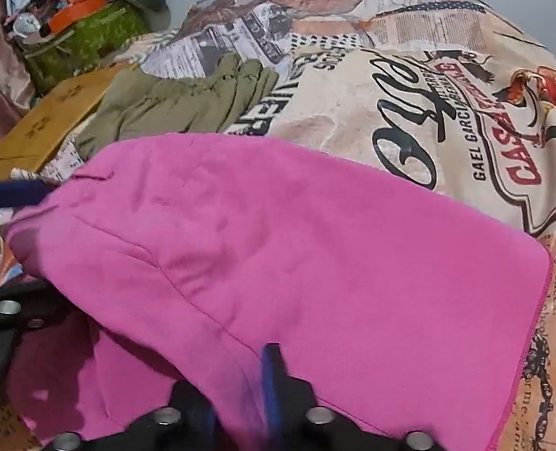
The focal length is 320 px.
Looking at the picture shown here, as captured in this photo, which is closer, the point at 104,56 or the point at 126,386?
the point at 126,386

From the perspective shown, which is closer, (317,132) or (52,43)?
(317,132)

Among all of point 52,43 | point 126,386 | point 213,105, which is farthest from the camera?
point 52,43

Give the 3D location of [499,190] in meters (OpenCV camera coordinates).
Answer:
(0.189, -0.038, 0.228)

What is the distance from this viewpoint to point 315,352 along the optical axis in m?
0.122

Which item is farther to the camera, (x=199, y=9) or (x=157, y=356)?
(x=199, y=9)

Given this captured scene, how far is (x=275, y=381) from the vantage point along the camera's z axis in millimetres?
88

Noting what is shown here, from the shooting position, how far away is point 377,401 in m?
0.105

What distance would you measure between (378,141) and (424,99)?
81mm

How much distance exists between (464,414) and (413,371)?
2.9 centimetres

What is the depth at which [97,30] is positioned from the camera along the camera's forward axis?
1117mm

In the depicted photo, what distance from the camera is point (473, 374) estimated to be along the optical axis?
0.106 meters

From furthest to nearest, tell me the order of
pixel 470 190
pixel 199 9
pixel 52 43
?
1. pixel 52 43
2. pixel 199 9
3. pixel 470 190

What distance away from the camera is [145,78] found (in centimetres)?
45.7

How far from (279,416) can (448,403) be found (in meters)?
0.076

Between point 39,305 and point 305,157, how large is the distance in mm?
161

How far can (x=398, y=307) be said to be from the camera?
0.434 ft

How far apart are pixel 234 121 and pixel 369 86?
0.134 m

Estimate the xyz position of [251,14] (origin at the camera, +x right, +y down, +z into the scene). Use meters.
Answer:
(-0.037, -0.423, 0.543)

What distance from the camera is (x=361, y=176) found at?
18.2cm

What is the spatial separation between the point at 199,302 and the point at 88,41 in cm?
151.9

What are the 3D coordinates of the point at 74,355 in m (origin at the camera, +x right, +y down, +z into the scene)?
(-0.095, 0.059, 0.122)

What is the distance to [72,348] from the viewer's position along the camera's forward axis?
12.3cm
